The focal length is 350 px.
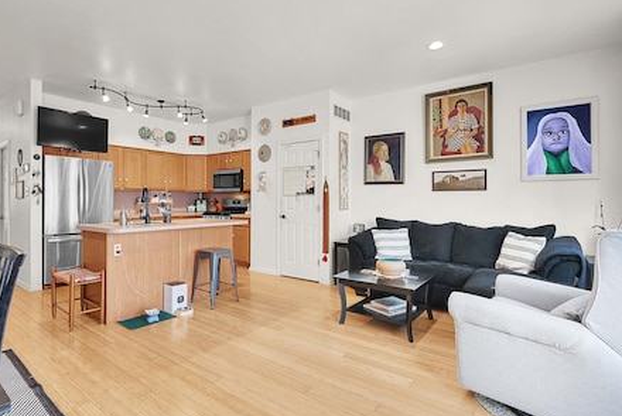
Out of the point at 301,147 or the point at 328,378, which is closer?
the point at 328,378

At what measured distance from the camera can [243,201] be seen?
652cm

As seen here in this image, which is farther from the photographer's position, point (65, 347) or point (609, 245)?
point (65, 347)

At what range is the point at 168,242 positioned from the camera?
3759 millimetres

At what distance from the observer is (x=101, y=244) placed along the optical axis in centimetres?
330

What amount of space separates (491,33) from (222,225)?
11.4ft

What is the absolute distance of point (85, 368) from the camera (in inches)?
95.0

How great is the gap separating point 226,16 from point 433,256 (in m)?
3.34

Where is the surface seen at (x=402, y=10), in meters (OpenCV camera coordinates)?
(0.72, -1.56, 2.79)

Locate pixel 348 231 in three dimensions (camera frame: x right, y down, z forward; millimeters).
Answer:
(550, 347, 5285)

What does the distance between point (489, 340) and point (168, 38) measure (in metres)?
3.47

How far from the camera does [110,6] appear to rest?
267 cm

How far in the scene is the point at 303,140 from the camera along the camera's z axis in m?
5.13

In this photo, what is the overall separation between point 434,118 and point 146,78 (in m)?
3.63

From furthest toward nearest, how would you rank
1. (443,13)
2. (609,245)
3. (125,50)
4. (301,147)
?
(301,147) → (125,50) → (443,13) → (609,245)

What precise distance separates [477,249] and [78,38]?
4.54 metres

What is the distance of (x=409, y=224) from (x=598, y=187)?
1.96 m

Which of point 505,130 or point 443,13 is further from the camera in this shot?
point 505,130

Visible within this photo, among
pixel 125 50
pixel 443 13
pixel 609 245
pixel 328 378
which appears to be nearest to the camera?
pixel 609 245

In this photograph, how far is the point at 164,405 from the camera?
6.59 feet

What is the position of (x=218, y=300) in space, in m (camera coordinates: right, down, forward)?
(-1.07, 1.06, 4.04)

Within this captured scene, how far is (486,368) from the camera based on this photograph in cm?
195

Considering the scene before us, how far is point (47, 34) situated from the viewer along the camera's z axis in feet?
10.2
